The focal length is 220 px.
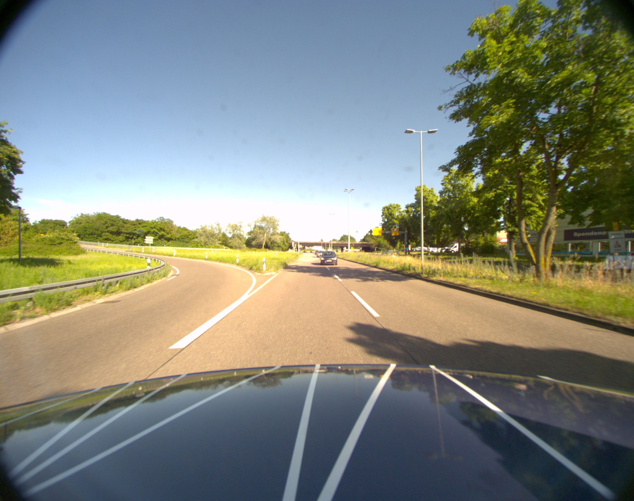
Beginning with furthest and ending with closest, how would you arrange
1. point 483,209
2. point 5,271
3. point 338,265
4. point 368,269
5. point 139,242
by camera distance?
point 139,242, point 483,209, point 338,265, point 368,269, point 5,271

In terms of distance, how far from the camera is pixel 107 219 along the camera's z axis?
7714 centimetres

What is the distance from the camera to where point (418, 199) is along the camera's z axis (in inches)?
2078

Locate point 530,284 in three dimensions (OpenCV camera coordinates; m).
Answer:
(6.96, 1.02, 7.30)

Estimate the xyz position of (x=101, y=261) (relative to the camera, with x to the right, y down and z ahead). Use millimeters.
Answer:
(-22655, 912, 23228)

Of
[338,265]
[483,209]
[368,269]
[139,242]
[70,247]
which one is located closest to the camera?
[368,269]

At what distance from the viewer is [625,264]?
15870mm

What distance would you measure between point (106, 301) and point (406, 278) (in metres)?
13.3

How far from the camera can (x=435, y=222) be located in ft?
134

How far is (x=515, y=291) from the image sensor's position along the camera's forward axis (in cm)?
661

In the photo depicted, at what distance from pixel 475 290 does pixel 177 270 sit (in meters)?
22.8

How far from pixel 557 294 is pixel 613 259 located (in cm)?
1870

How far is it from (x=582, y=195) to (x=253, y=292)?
29.9 m

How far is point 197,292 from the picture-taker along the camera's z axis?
32.1 feet

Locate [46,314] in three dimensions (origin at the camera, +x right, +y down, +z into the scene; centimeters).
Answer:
(-740, 169, 607)

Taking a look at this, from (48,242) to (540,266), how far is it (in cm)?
5449

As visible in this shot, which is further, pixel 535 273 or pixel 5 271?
pixel 5 271

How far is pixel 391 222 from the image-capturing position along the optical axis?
6726cm

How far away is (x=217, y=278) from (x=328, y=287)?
8.56 m

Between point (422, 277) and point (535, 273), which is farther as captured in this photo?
point (422, 277)

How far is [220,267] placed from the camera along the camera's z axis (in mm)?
22471

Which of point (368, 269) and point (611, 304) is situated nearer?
point (611, 304)

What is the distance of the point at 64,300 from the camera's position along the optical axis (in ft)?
22.0
